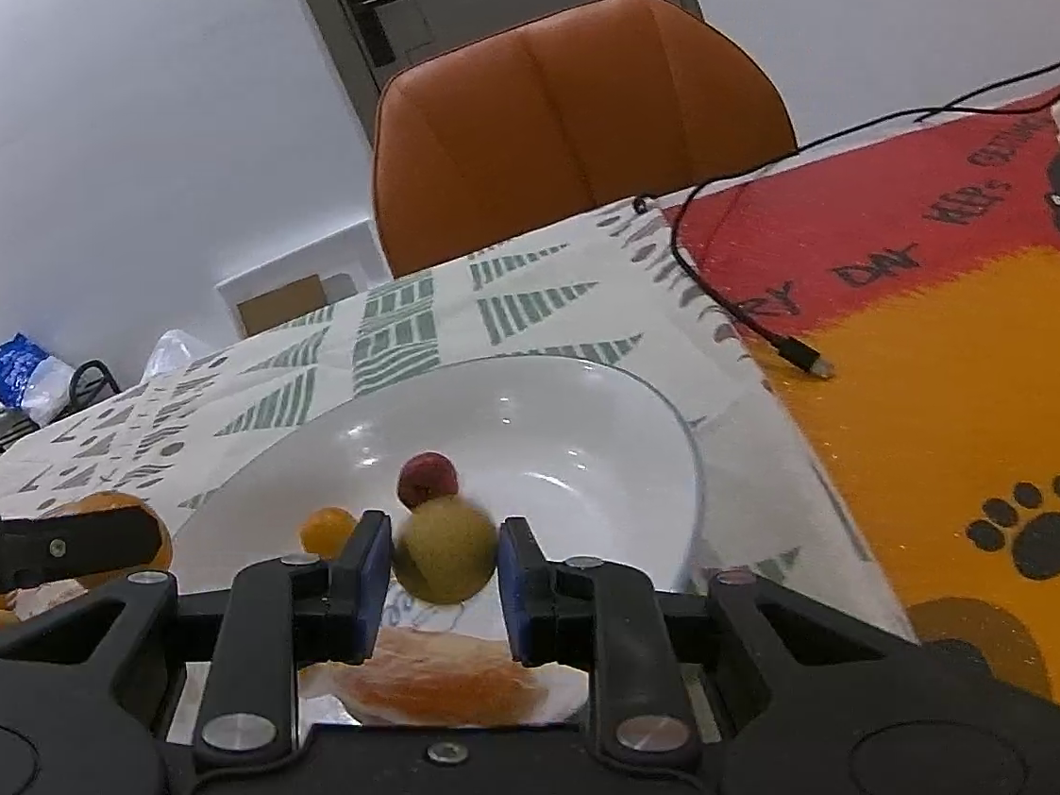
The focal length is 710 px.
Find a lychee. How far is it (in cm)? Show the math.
Position in the image: (428, 480)
Opposite edges: (397, 489), (454, 467)
Size in pixels = √((454 − 397)² + (489 − 467)²) = 61 px
Real size ≈ 2.3 cm
Distance = focal length × real size ÷ size in pixels = 710 × 2.3 ÷ 61 = 26.8 cm
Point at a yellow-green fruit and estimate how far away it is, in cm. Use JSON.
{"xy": [445, 551], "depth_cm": 12.5}
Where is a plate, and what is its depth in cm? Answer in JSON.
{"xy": [616, 436], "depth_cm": 23.3}
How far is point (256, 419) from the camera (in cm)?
42.3
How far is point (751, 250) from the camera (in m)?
0.382
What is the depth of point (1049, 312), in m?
0.222
